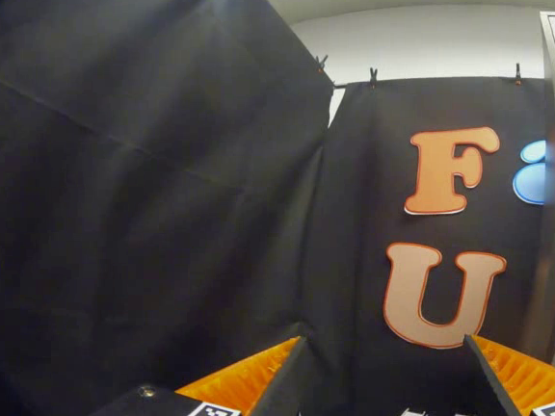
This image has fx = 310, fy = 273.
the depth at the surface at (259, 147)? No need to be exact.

79 centimetres

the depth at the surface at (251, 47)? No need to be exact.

72 centimetres

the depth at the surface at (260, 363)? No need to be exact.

12 centimetres

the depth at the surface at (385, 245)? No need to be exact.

85 centimetres

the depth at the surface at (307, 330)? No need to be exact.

85 centimetres

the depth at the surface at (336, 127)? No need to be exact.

104 centimetres

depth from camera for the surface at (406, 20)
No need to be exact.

153 centimetres

